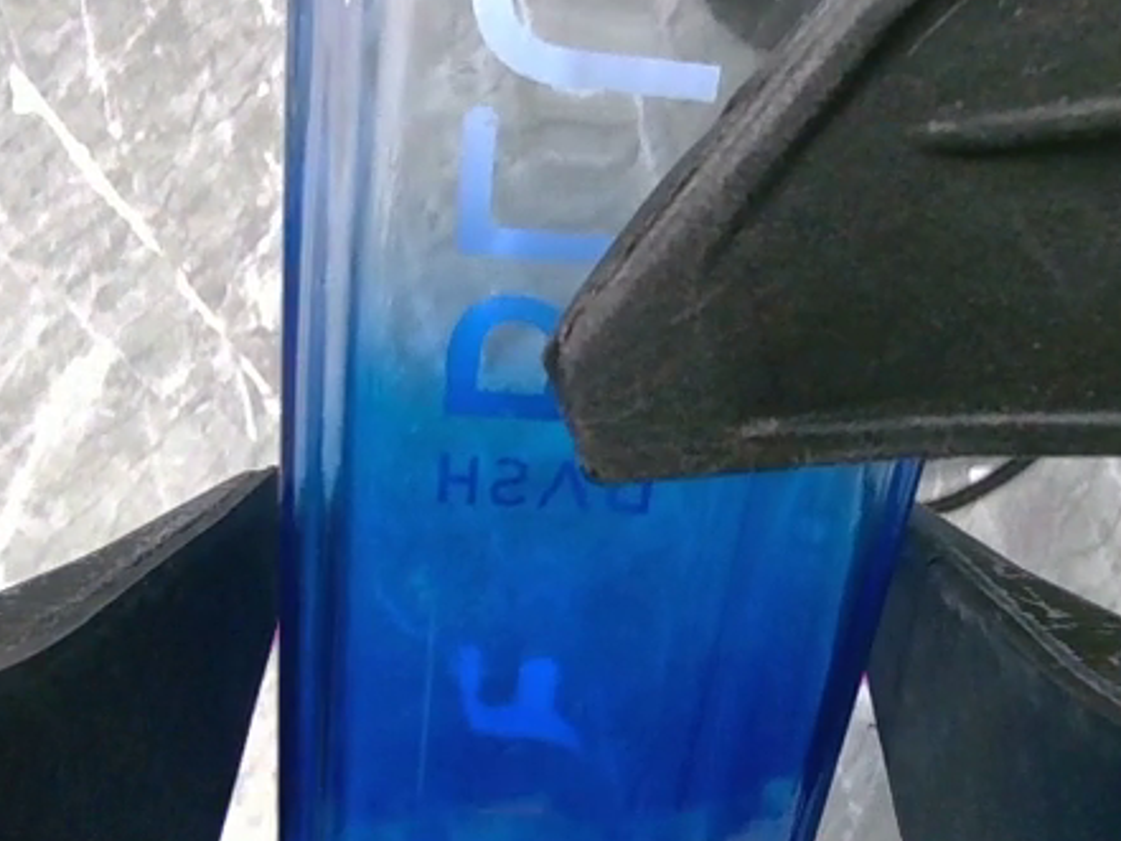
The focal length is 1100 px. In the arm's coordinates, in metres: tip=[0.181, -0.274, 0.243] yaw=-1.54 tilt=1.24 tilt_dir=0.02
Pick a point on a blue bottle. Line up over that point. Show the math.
Blue bottle: at (573, 646)
Going straight down, the gripper lands at: (567, 501)
Error right in the image ≈ 0.000 m
Error up in the image ≈ -0.023 m
Image right, in the arm's axes = (cos(yaw), sin(yaw)) = (cos(-1.54), sin(-1.54)) = (0.031, -1.000)
Image up, in the arm's axes = (-sin(yaw), cos(yaw)) = (1.000, 0.031)
Move = error right × image right + error up × image up = 0.000 × (0.031, -1.000) + (-0.023) × (1.000, 0.031) = (-0.023, -0.001) m
Target = tip + move = (0.181, -0.274) + (-0.023, -0.001) = (0.158, -0.275) m
Distance to move = √((-0.023)² + (-0.001)²) = 0.023 m
Already lined up (within 0.02 m)? 0.023 ≥ 0.02, so no
